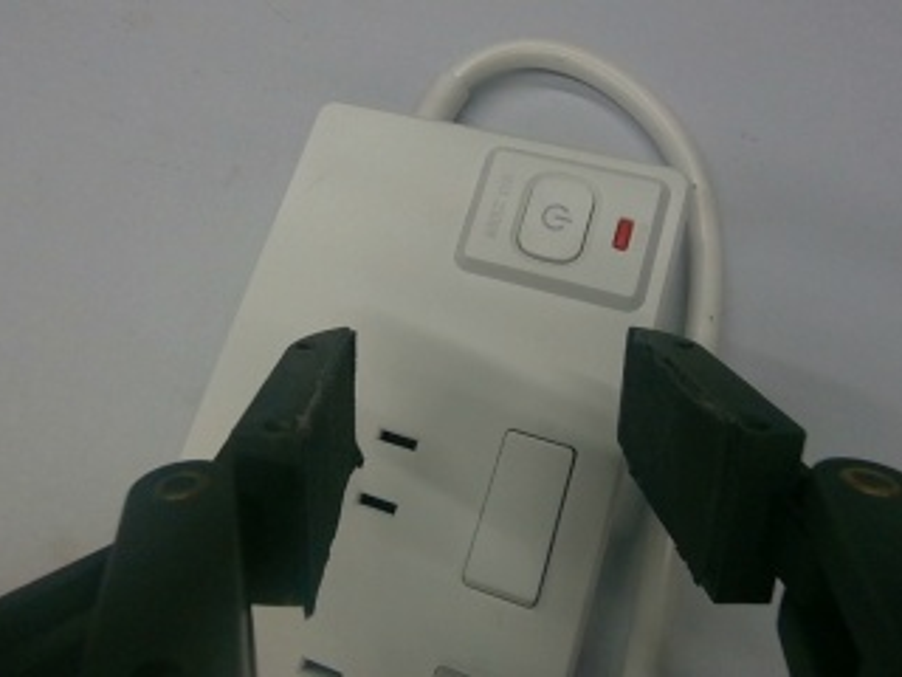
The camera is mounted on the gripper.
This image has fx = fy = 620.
<question>I need the width of the power button.</question>
<answer>1.3 centimeters</answer>
<question>what depth is the power strip at</question>
<answer>12.7 centimeters</answer>
